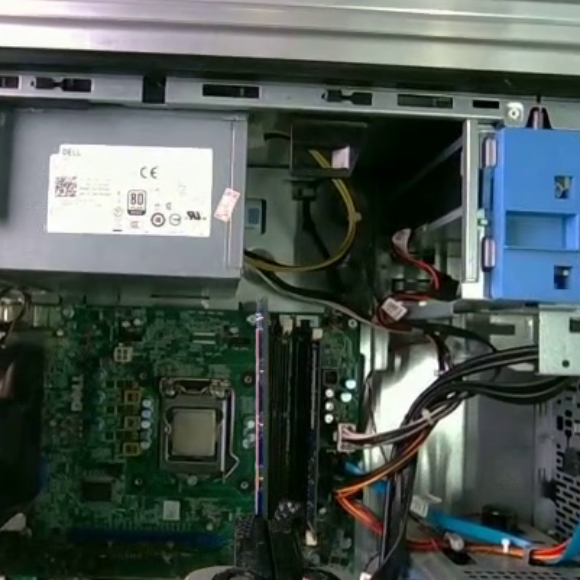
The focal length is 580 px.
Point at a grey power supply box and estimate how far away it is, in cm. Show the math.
Location: (112, 191)
Edge pixels: (94, 278), (103, 107)
Apparent span = sqrt((103 - 94)^2 + (278 - 107)^2) = 171 px
True span: about 8.2 cm
Distance from the camera = focal length * true span / apparent span = 580 * 8.2 / 171 = 27.8 cm
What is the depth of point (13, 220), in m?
0.271
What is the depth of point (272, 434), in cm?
40.5
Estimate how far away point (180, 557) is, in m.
0.364
